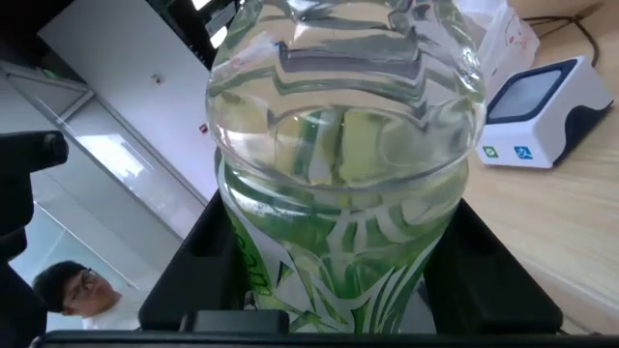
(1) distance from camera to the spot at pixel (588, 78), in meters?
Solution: 0.347 m or so.
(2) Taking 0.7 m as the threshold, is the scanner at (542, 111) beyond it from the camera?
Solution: No
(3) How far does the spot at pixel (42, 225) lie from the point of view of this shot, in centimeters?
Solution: Close to 202.5 cm.
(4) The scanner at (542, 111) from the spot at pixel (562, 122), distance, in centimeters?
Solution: It's about 2.5 cm.
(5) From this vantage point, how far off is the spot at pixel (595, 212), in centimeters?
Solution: Estimated at 27.4 cm.
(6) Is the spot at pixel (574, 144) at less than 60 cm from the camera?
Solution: Yes
